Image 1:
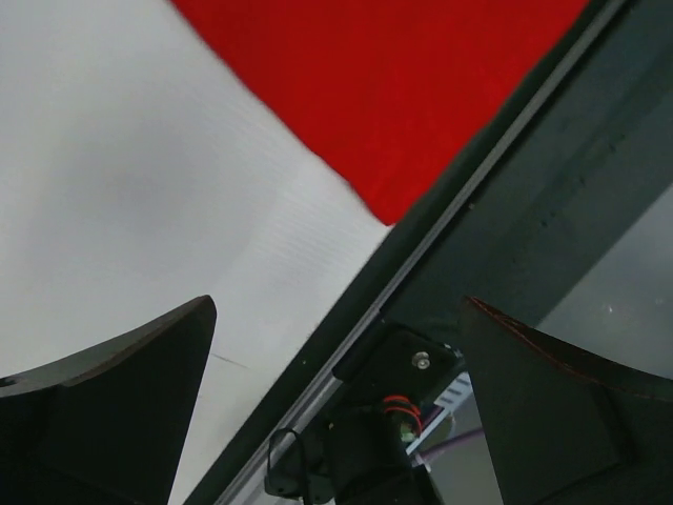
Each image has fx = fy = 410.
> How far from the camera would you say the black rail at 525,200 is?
28.4 centimeters
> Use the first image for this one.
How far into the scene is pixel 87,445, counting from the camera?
7.6 centimeters
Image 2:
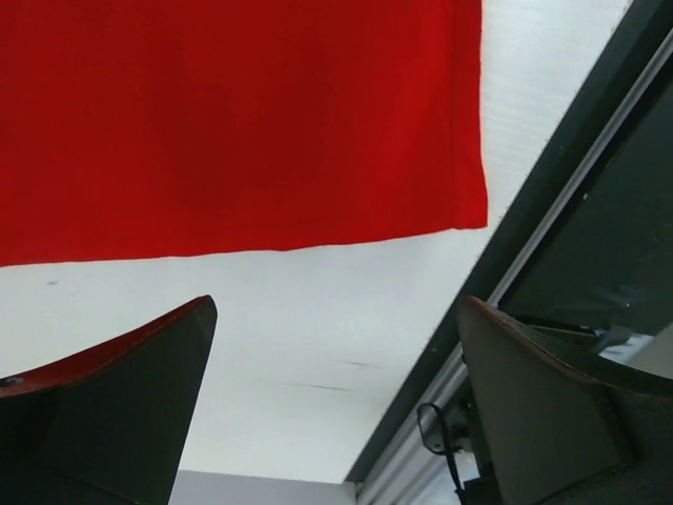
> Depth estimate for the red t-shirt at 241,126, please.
20.6 centimeters
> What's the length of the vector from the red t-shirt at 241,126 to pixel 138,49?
5.4 centimeters
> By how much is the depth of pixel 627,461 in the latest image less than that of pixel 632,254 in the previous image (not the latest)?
27.5 centimeters
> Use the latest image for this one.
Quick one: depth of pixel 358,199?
23.5 centimeters
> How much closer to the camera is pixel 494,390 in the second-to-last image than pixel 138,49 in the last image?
6.7 centimeters
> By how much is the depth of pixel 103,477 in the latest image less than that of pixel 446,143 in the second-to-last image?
17.3 centimeters
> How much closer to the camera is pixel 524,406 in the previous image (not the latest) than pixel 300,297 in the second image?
18.9 centimeters
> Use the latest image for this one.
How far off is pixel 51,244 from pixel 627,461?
29.4 centimeters
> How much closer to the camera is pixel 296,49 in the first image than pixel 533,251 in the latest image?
5.6 centimeters
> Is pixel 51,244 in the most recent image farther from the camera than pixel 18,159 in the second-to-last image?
yep
